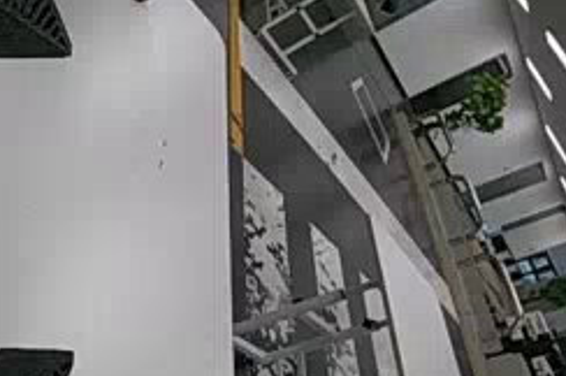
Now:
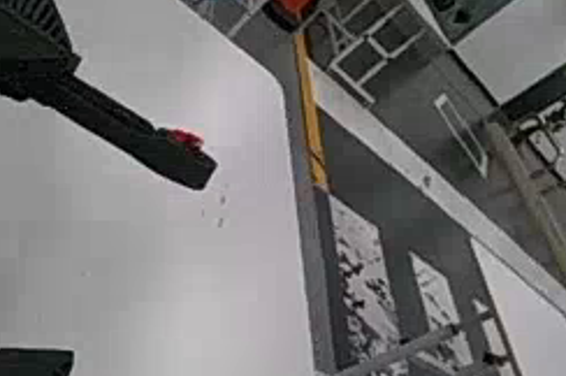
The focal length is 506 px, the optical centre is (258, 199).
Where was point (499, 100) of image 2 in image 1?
[408, 93]
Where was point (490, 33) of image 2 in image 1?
[410, 27]
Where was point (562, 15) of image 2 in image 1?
[474, 23]
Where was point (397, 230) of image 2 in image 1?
[301, 201]
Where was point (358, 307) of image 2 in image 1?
[257, 267]
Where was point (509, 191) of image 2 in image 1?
[404, 178]
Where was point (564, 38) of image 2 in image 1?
[473, 45]
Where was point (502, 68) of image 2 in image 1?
[415, 62]
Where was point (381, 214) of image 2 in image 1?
[288, 183]
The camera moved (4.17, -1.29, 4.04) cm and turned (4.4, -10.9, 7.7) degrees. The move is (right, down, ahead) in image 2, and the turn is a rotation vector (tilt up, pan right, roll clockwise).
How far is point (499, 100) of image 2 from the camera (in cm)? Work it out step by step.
Same point in image 1: (408, 93)
Lens distortion: small
With the camera's turn undone = (408, 93) rotated by (-4.4, 10.9, -7.7) degrees = (502, 100)
Disparity in x = 502 - 499 = 3 px, too small to triangulate
Depth: about 808.0 cm
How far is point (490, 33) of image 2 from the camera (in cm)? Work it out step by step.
Same point in image 1: (410, 27)
Lens distortion: small
With the camera's turn undone = (410, 27) rotated by (-4.4, 10.9, -7.7) degrees = (493, 32)
Disparity in x = 493 - 490 = 3 px, too small to triangulate
Depth: about 748.8 cm
